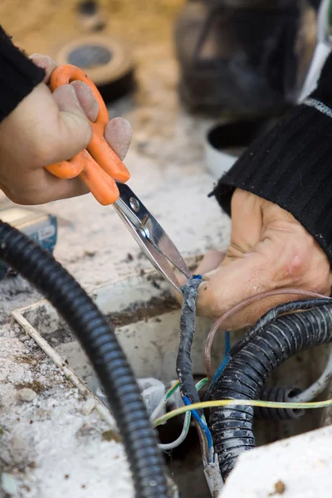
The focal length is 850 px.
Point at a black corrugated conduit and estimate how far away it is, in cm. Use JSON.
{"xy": [278, 398], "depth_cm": 61.3}
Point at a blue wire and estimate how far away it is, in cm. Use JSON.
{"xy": [220, 366], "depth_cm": 58.3}
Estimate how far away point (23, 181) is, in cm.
49.2
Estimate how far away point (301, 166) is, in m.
0.607
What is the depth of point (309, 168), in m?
0.605
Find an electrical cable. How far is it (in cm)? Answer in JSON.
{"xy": [187, 341], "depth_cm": 56.0}
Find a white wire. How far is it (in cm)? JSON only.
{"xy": [180, 437], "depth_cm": 53.9}
